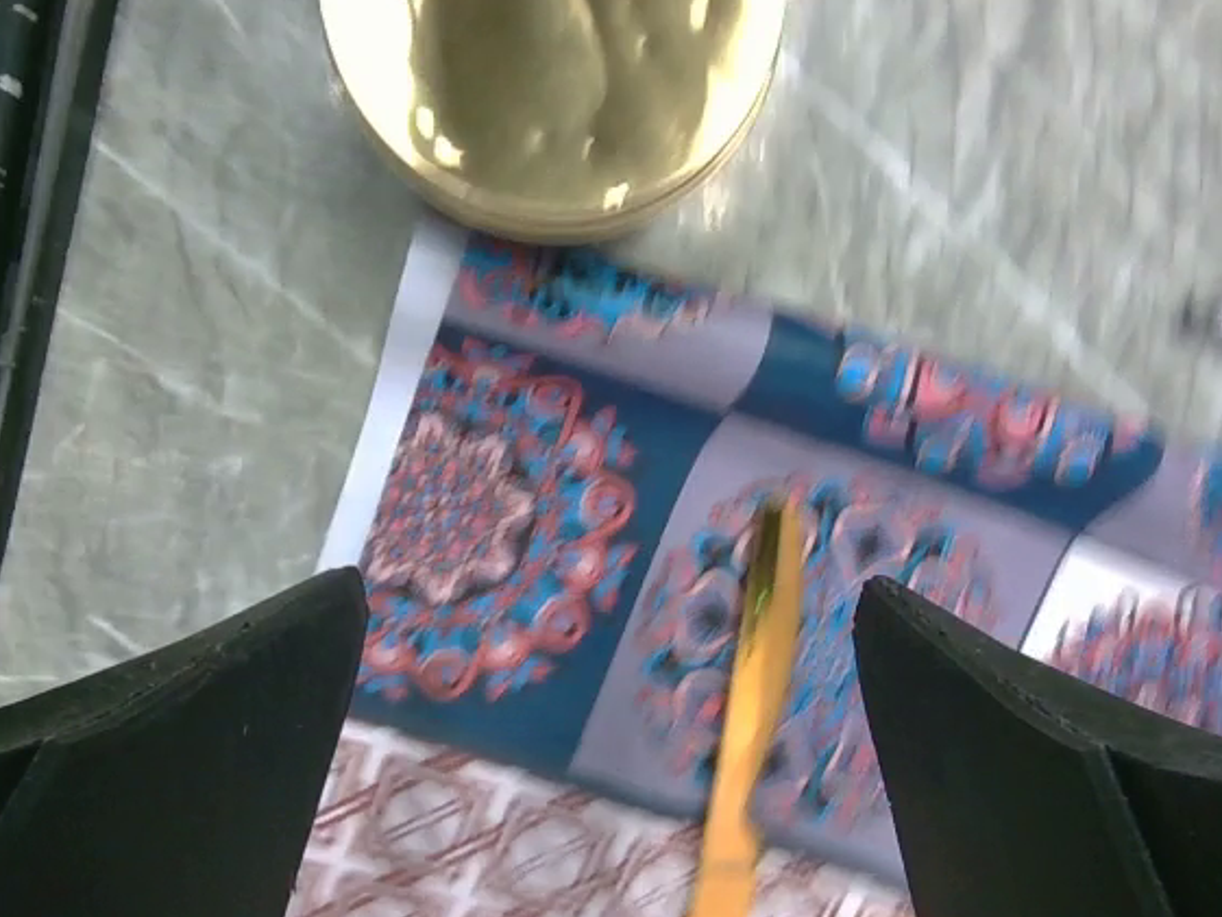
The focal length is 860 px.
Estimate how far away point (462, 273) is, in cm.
19.9
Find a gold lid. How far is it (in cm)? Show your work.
Location: (552, 105)
Edges: (356, 105), (759, 105)
Size in the image = 759 - 356 = 403 px
True size ≈ 7.0 cm
Distance from the camera = focal length · true size / size in the image = 860 · 7.0 / 403 = 14.9 cm
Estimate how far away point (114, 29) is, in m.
0.199
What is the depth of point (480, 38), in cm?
14.6
